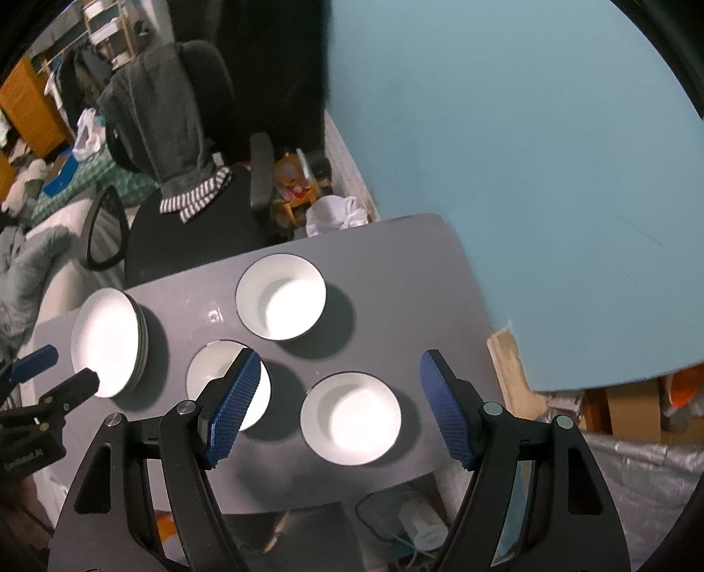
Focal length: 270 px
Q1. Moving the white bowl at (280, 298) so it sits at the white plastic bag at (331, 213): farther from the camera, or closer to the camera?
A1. Farther

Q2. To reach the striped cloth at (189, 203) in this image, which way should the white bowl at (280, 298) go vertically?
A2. Up

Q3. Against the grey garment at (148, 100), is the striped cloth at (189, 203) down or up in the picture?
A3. Down

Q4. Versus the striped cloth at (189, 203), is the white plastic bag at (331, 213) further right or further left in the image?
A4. Right

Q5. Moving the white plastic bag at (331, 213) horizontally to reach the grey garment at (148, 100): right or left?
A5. Left

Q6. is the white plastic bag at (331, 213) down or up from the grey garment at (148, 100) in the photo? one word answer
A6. Down

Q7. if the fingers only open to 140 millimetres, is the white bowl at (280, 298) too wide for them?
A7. No

